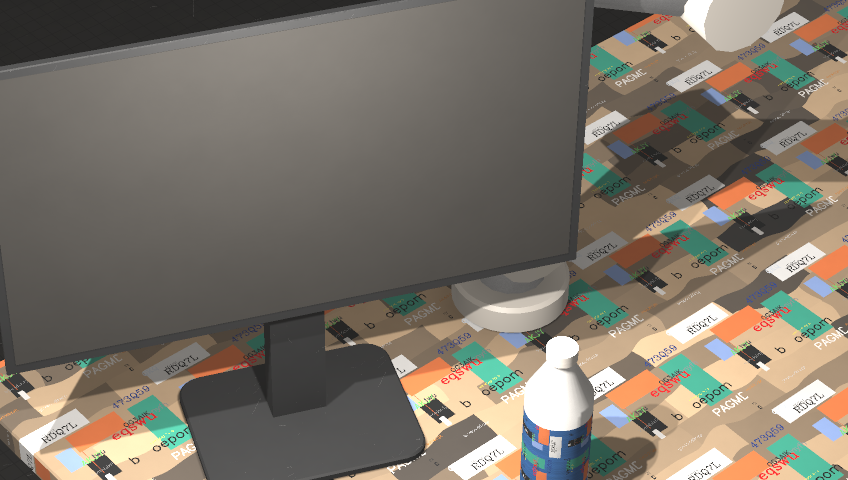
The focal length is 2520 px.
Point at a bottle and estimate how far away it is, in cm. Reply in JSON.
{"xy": [557, 417], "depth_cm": 234.7}
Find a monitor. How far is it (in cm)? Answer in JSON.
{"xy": [287, 203], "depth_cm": 232.4}
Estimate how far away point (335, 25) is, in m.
2.209
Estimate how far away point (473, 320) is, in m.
2.628
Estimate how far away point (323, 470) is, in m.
2.460
